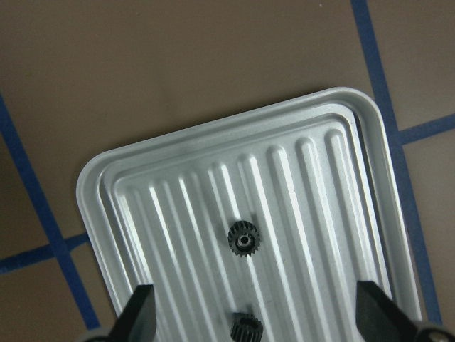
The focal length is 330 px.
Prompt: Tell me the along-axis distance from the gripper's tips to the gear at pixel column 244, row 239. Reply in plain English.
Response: The fingertips would come level with the gear at pixel column 244, row 239 after a forward move of 60 mm.

